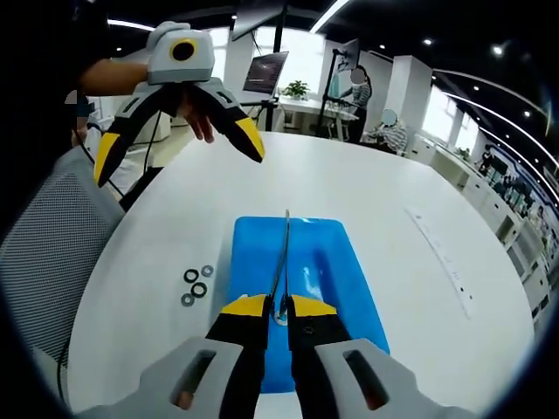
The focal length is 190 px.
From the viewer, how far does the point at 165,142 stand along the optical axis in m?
2.56

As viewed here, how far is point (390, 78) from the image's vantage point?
2.89 m

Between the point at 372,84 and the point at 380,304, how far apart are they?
4667mm

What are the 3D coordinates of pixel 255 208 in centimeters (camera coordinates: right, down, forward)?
(-4.1, -0.9, 29.6)

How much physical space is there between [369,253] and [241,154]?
1.255 ft

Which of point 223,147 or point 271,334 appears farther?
point 223,147

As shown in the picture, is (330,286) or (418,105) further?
(418,105)

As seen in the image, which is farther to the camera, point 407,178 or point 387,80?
point 387,80

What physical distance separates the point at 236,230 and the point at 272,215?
10.9 cm

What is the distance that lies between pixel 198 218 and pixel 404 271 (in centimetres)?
32.4

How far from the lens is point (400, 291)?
7.74 inches

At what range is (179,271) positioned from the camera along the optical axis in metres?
0.19

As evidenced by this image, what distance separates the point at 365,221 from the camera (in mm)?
307

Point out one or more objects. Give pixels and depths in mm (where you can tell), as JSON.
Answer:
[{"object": "tweezers", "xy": [285, 249]}, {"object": "monitor", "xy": [266, 71], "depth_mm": 672}, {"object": "mesh chair", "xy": [44, 261]}]

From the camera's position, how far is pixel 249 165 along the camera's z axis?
41.7 cm

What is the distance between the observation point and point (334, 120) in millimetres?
2076

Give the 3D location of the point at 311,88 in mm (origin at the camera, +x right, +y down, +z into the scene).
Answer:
(671, -2758, 3360)

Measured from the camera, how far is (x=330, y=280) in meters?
0.20
